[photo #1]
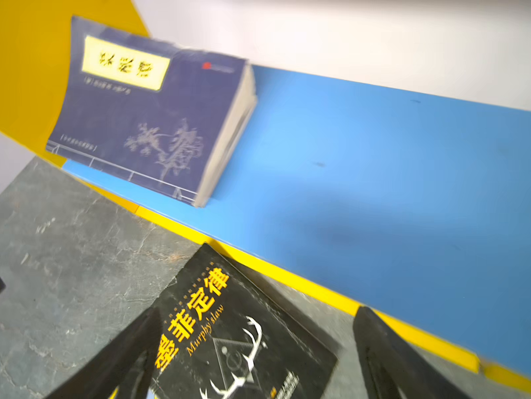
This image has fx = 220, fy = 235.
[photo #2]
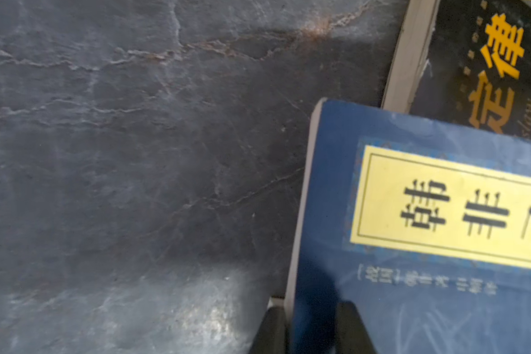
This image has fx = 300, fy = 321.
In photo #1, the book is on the left.
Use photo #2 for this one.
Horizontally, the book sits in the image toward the right.
